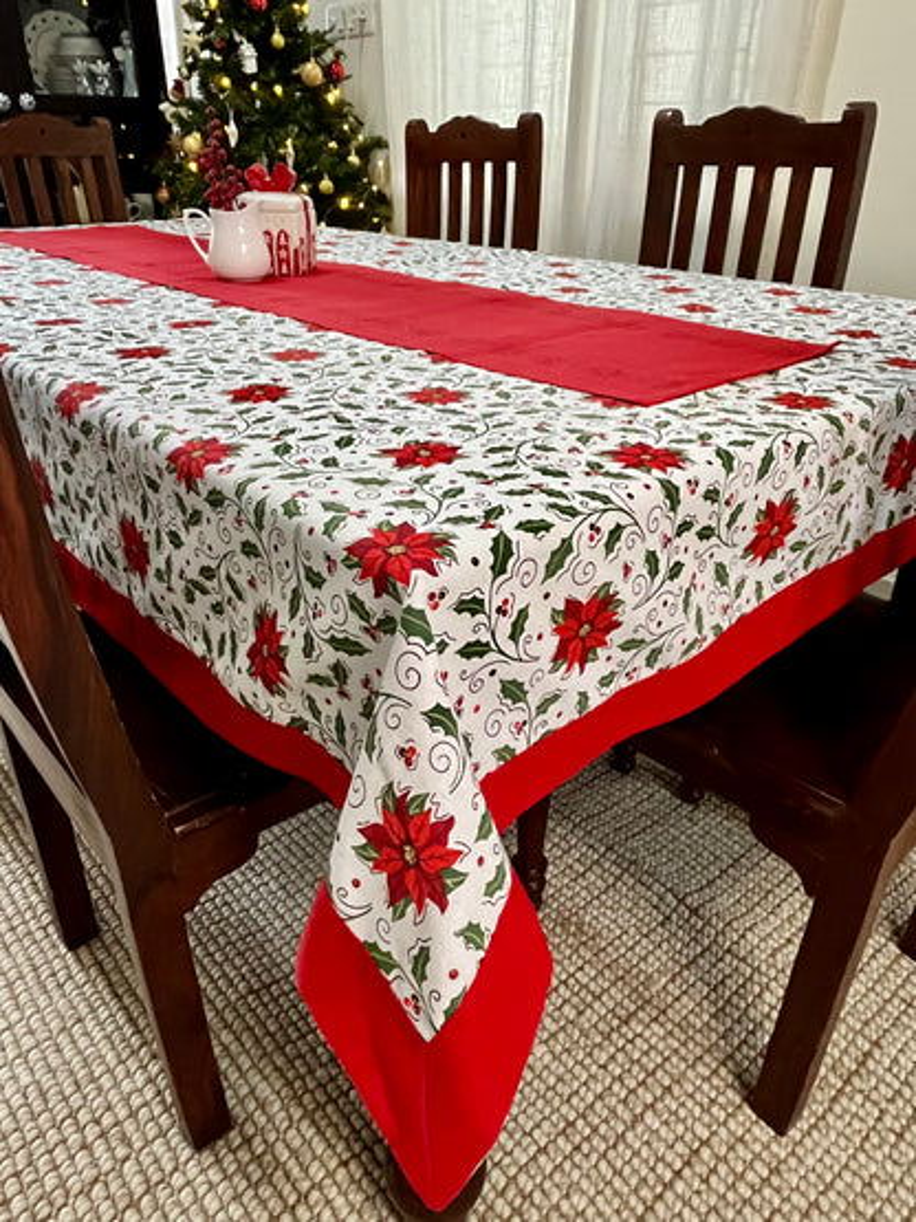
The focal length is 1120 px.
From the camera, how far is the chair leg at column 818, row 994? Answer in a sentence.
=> The camera is separated from the chair leg at column 818, row 994 by 1.262 m.
